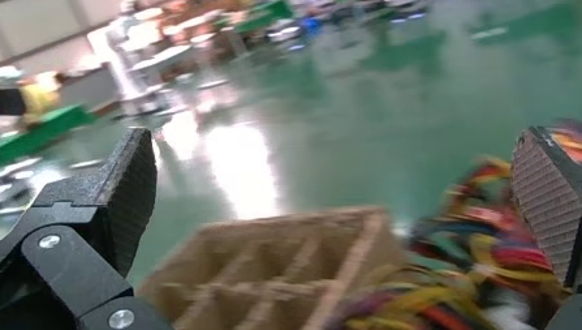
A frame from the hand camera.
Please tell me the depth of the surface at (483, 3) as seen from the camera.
6.41 m, roughly.
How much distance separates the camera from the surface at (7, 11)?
7.58 m, roughly.
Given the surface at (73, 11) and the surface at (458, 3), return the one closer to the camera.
The nearer one is the surface at (458, 3).
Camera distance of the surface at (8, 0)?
7.58 m from the camera.
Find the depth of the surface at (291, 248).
Close to 0.64 m.
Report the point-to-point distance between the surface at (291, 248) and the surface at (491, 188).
Best guess: 0.23 m.
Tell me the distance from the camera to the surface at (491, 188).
It's about 0.56 m away.
